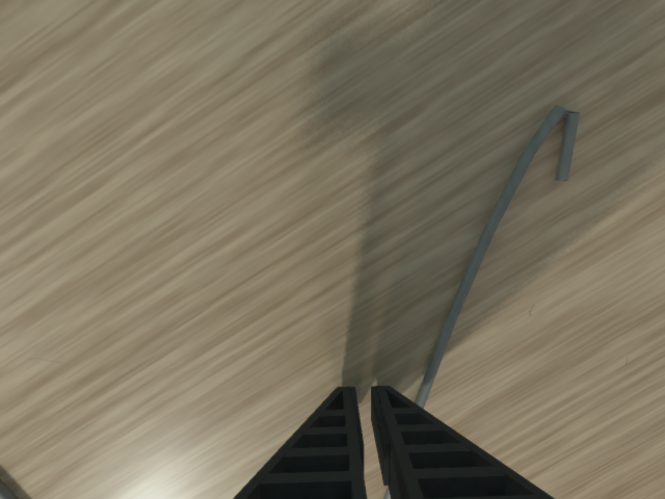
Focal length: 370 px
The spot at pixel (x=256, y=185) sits 9.6 centimetres from the camera.
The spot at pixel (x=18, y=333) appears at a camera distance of 10.0 centimetres.
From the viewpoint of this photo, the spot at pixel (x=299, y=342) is 10.5 centimetres away.
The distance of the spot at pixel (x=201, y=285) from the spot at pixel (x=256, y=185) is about 3.1 centimetres.
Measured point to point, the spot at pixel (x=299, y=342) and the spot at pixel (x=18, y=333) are 7.6 centimetres apart.
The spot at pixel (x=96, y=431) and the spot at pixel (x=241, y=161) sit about 8.9 centimetres from each other.
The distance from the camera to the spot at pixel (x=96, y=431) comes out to 10.7 centimetres.
